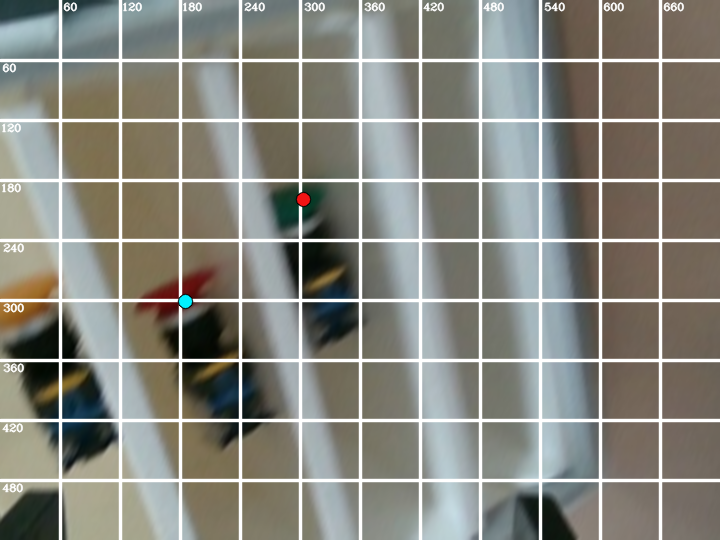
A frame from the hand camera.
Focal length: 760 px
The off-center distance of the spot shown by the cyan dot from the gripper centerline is 61 mm left.
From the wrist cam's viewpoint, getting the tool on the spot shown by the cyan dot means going up.
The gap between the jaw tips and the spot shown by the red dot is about 234 mm.
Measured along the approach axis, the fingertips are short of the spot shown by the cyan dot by 194 mm.
